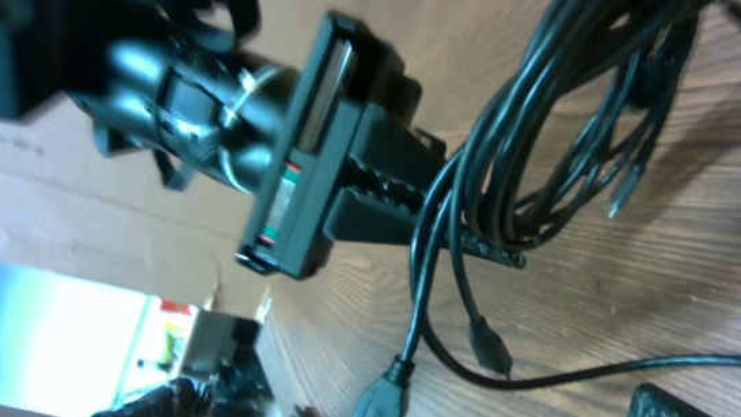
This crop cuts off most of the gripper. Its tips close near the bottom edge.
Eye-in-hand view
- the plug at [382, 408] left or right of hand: Left.
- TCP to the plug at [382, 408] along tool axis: 4.6 cm.
